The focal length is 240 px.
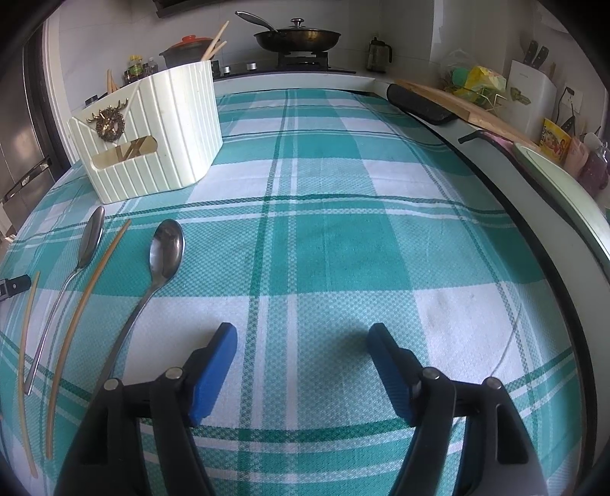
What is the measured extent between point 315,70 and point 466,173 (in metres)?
0.581

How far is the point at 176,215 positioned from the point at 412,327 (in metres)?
0.201

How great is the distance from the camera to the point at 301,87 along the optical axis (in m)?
0.515

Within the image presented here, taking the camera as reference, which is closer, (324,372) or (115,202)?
(324,372)

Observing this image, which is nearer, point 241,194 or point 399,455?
point 399,455

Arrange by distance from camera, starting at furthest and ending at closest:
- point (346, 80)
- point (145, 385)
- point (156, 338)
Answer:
point (346, 80) > point (156, 338) > point (145, 385)

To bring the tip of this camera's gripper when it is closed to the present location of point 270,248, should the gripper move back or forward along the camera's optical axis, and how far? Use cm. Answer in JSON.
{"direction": "forward", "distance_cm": 2.9}

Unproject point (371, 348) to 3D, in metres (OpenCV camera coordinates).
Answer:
(0.035, 0.041, 0.106)

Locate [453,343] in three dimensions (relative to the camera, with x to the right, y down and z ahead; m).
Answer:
(0.090, 0.047, 0.111)

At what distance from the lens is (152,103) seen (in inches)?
5.28

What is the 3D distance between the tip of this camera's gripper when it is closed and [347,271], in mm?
45

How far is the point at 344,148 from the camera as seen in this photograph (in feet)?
0.854

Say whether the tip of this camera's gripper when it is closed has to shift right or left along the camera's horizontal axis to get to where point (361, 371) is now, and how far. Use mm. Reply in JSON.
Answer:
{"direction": "right", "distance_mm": 30}

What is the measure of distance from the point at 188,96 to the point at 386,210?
0.672 ft

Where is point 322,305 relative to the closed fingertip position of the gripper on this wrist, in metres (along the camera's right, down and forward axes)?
(0.011, -0.013, 0.002)

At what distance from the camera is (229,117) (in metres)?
0.367

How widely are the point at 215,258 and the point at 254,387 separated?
89 millimetres

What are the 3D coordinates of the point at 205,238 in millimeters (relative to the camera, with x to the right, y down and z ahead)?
(-71, -19, 166)

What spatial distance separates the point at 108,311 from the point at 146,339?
4.7 cm

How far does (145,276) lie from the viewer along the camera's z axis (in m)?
0.143

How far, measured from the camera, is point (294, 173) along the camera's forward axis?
221mm

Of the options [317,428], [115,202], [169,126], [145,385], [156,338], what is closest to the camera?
[145,385]

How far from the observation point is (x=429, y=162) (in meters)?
0.251

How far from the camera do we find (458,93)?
448mm

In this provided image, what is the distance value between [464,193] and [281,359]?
252mm

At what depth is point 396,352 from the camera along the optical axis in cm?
8.4
